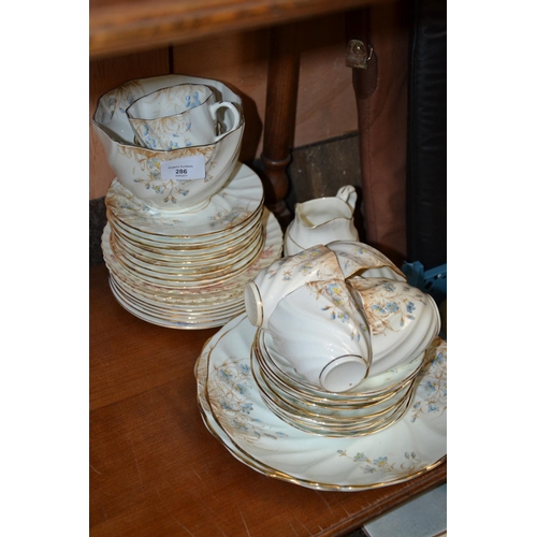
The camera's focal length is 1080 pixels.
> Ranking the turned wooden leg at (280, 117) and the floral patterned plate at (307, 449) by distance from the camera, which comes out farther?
turned wooden leg
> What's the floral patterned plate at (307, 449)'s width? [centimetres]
21.3
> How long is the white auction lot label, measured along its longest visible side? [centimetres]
3.9
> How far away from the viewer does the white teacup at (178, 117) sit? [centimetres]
97.9
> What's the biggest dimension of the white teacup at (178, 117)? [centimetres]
10.1
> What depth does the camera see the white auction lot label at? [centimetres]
96.1
